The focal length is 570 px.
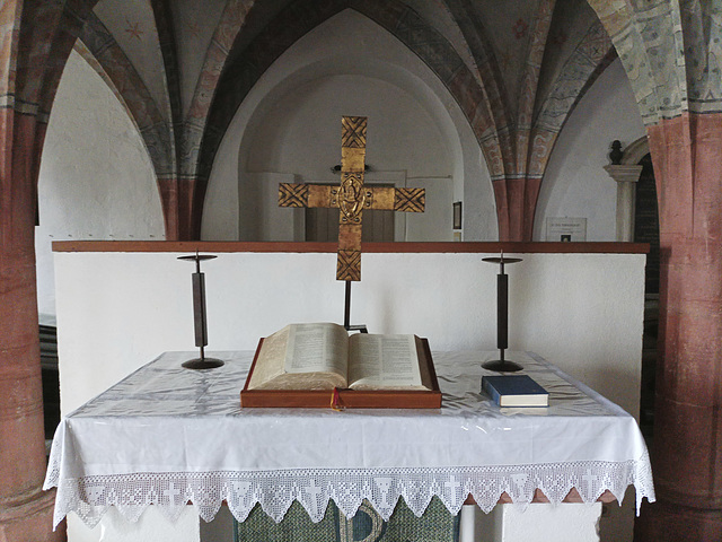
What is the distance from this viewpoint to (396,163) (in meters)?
8.43

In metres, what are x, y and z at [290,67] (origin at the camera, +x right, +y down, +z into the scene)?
(-0.92, -2.67, 7.51)

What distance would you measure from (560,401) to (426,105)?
6.62 metres

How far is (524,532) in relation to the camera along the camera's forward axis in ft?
7.08

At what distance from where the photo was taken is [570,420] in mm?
2027

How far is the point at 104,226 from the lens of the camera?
811cm

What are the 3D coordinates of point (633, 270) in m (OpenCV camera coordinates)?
(1.71, 0.00, 3.59)

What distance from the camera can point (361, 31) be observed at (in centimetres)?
740

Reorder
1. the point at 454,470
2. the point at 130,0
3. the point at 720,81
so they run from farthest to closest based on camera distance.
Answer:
the point at 130,0 → the point at 720,81 → the point at 454,470

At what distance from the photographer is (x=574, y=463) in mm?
2045

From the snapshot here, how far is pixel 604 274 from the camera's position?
3.61 meters

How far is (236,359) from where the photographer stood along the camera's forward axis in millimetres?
2924

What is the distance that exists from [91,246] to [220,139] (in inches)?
171

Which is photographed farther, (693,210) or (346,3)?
(346,3)

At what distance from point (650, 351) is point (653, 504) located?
3599mm

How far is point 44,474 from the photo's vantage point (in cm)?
353

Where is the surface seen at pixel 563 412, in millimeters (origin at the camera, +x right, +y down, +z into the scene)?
(732, 512, 2074)

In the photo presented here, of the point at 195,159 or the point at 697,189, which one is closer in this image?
the point at 697,189

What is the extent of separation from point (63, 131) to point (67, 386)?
5461 mm

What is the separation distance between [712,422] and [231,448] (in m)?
2.85

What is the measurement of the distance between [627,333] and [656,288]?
436 centimetres

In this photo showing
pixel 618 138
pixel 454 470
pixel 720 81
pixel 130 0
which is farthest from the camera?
pixel 618 138

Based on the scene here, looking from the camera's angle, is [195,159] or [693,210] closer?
[693,210]
